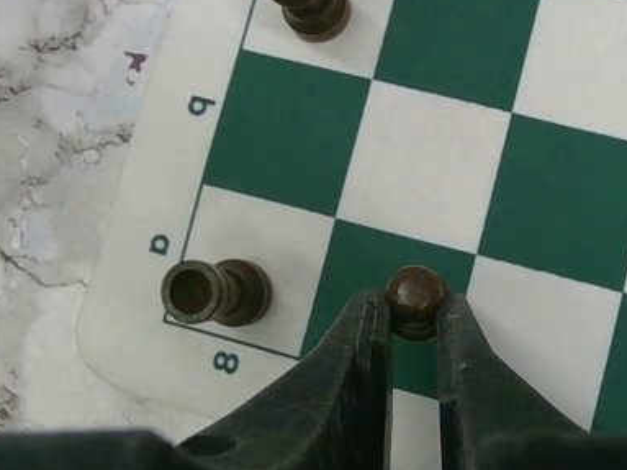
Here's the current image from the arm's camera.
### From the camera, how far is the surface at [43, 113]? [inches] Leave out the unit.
8.2

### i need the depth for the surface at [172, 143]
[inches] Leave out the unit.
7.7

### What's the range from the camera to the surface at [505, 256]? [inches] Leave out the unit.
6.8

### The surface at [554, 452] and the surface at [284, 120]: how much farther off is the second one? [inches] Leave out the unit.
6.2

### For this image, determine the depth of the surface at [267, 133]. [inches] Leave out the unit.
7.5

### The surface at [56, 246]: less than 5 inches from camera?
no

